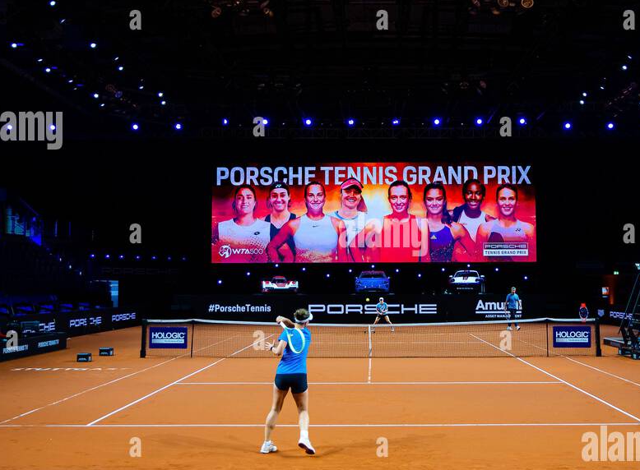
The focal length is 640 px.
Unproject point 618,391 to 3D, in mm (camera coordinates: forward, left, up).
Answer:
(13839, -6852, -3592)

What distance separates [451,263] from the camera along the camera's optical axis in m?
36.7

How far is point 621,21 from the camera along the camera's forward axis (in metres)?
25.5

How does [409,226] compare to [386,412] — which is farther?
[409,226]

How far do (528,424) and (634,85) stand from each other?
24345 mm

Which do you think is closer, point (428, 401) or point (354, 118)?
point (428, 401)

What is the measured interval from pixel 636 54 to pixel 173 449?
1036 inches

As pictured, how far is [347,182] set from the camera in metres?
36.6

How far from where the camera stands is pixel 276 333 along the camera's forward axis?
3245 centimetres

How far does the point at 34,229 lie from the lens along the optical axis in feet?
148

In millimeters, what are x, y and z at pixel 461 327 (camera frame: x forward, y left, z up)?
(34875, -7989, -5192)

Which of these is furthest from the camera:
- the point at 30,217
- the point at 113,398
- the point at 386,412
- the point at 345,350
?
the point at 30,217

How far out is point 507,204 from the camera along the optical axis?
35.7 metres

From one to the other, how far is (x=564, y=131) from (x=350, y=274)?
1581 centimetres

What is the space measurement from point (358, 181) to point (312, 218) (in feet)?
11.2

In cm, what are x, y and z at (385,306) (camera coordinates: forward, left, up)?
(3306, -347, -378)

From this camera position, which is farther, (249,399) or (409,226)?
(409,226)

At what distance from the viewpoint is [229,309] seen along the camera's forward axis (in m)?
35.9

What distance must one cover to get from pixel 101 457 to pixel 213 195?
2935cm

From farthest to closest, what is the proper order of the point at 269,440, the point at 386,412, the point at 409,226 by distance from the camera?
the point at 409,226 → the point at 386,412 → the point at 269,440

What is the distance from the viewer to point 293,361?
9156 mm

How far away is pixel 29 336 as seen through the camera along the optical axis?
24.7 meters

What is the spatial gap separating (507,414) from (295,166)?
2718 cm
